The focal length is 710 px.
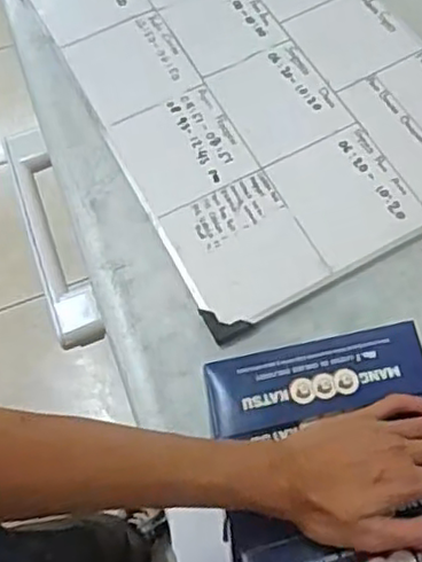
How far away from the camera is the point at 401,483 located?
48.2 cm

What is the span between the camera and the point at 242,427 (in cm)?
54.4

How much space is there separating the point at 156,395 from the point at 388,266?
10.08 inches

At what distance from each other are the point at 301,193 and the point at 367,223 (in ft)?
0.253

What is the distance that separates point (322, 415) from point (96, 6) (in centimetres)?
61.2

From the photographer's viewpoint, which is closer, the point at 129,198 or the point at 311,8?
the point at 129,198

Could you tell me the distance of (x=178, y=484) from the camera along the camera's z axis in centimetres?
45.0

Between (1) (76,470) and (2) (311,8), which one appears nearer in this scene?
(1) (76,470)

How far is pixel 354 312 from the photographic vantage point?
2.235 ft

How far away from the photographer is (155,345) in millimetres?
701

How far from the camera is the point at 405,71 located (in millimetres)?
791

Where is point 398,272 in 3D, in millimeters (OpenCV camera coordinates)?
(186, -8, 693)

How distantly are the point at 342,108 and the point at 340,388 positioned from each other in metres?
0.366

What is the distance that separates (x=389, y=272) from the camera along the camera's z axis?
2.281 feet

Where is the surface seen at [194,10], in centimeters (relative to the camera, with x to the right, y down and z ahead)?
(-2.2, -34.0, 86.7)

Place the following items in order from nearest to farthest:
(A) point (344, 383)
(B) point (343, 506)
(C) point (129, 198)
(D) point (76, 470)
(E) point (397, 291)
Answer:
(D) point (76, 470)
(B) point (343, 506)
(A) point (344, 383)
(E) point (397, 291)
(C) point (129, 198)

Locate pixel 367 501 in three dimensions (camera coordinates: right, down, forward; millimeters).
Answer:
(104, 145, 480)

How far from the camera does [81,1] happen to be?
2.935 ft

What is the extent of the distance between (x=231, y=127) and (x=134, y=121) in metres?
0.111

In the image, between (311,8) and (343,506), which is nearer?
(343,506)

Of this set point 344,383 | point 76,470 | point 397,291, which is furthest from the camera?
point 397,291

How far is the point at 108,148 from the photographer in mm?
796

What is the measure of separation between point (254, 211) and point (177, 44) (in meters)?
0.255
